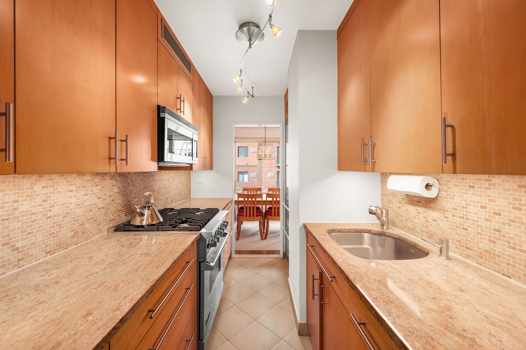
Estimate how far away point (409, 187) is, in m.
1.137
